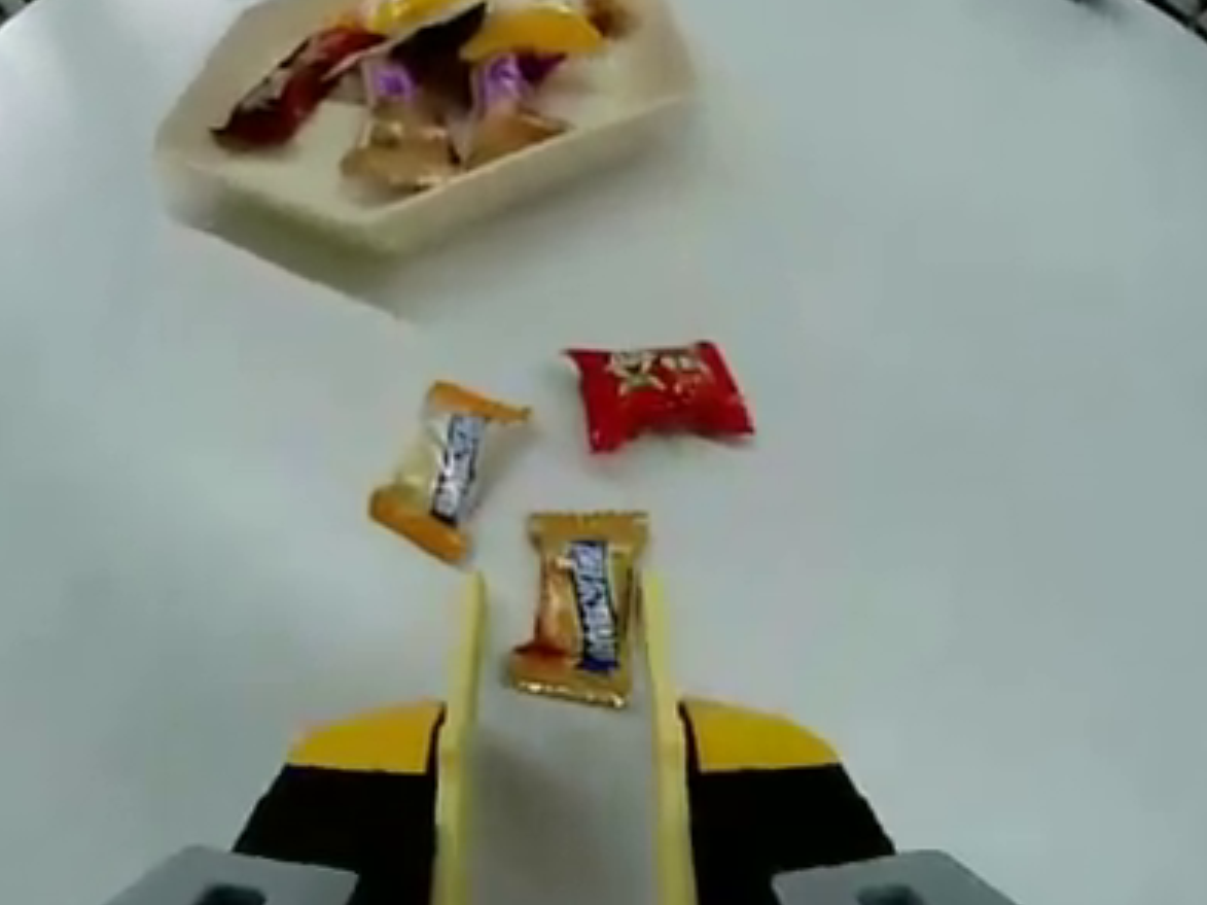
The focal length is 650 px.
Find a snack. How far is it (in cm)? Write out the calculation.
Position in the image: (433, 489)
Endpoints: (411, 541), (478, 395)
Size in pixels = sqrt((478 - 411)^2 + (541 - 395)^2) = 161 px
Actual size: about 4.0 cm
Depth = focal length * actual size / size in pixels = 650 * 4.0 / 161 = 16.1 cm
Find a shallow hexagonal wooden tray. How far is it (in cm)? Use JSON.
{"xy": [597, 94], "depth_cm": 23.2}
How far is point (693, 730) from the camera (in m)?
0.089
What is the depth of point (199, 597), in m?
0.144
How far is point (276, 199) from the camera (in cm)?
17.3
